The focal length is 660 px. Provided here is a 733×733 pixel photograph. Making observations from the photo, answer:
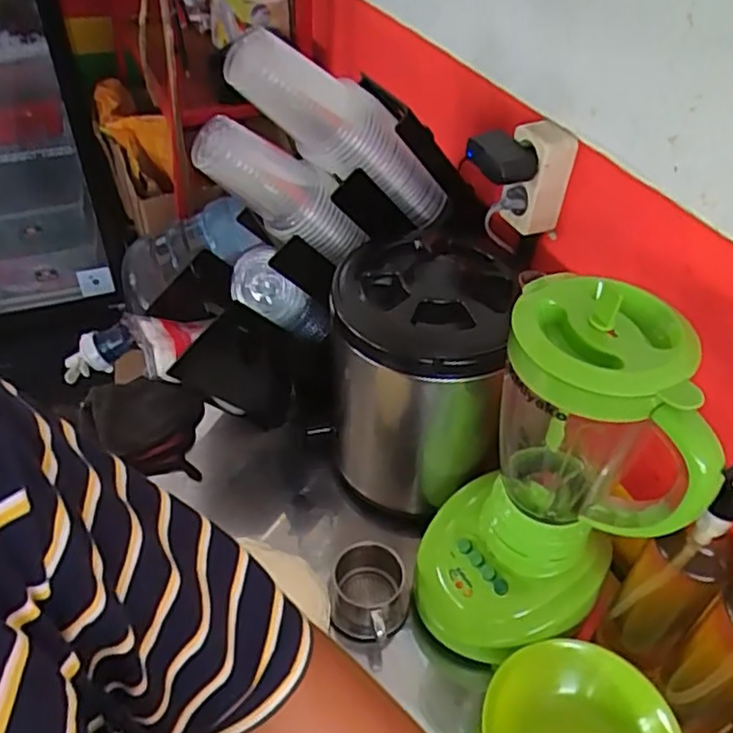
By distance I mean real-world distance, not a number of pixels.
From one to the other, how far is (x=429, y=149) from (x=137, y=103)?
96.2 cm

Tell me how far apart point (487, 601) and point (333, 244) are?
419 mm

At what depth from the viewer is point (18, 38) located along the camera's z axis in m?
1.293

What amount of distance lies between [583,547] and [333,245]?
419mm

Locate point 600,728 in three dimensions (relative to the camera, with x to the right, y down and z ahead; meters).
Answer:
(0.216, 0.335, 0.613)

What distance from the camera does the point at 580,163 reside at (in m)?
0.679

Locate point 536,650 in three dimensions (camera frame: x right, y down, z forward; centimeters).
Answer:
(16.4, 27.4, 64.1)

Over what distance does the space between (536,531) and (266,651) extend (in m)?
0.350

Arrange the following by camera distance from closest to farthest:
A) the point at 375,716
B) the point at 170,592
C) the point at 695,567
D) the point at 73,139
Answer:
the point at 170,592, the point at 375,716, the point at 695,567, the point at 73,139

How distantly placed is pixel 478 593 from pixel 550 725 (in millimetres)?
133

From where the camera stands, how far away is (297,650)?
38.2 cm

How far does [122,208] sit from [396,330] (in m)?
1.086

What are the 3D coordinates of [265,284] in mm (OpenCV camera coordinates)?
(-118, -96, 778)

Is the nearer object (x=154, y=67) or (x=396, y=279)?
(x=396, y=279)

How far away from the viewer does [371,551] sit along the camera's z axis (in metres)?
0.711

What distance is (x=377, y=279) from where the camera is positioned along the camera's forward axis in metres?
0.692

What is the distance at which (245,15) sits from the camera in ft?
3.558

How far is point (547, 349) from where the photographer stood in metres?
0.494

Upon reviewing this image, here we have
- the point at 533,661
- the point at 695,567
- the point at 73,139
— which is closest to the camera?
the point at 695,567

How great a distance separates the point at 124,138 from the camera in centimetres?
129.6

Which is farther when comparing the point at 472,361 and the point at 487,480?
the point at 487,480

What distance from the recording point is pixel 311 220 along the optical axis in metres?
0.731
